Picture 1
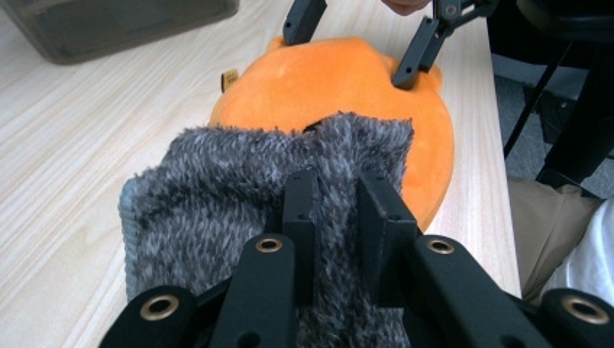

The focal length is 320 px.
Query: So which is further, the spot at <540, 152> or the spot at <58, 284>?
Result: the spot at <540, 152>
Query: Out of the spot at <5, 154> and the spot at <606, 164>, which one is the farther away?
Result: the spot at <606, 164>
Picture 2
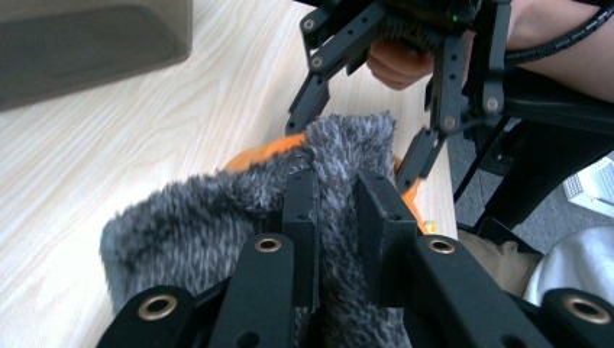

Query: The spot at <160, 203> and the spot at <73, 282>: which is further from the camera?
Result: the spot at <73, 282>
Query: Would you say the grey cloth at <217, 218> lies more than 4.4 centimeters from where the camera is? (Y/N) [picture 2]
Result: Y
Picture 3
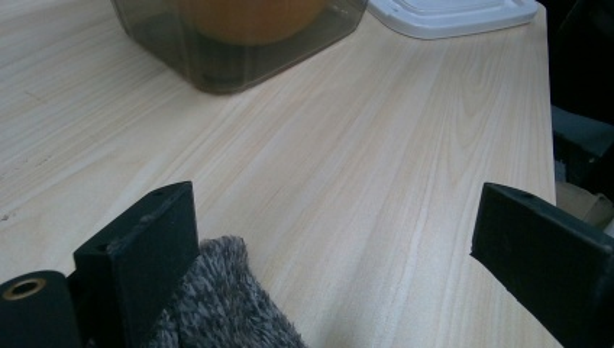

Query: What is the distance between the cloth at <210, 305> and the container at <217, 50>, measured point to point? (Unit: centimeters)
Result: roughly 15.2 centimeters
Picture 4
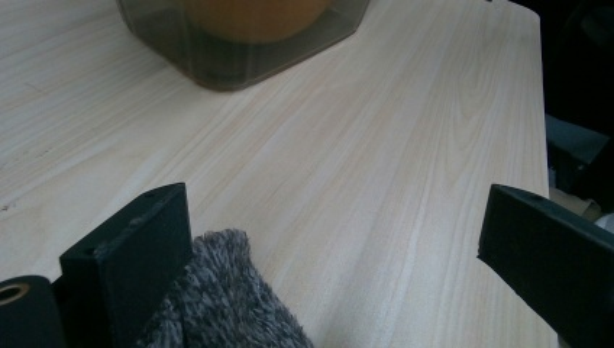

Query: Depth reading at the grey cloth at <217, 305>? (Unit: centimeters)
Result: roughly 10.8 centimeters
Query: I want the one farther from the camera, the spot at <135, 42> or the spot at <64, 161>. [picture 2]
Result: the spot at <135, 42>
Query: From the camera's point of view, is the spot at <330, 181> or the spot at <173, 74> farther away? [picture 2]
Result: the spot at <173, 74>
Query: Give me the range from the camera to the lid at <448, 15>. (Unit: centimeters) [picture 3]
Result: roughly 33.6 centimeters
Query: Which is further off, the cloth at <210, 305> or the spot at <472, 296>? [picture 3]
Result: the spot at <472, 296>
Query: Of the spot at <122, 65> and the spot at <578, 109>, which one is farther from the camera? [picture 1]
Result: the spot at <578, 109>
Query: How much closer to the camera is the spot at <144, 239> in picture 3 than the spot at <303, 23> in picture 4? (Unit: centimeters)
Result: 16.8 centimeters
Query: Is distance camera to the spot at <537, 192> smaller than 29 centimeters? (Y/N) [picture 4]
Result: Y
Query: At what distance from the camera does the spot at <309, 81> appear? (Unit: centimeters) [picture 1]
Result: roughly 15.2 centimeters
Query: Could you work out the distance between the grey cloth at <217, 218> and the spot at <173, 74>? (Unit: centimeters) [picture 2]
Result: roughly 24.6 centimeters
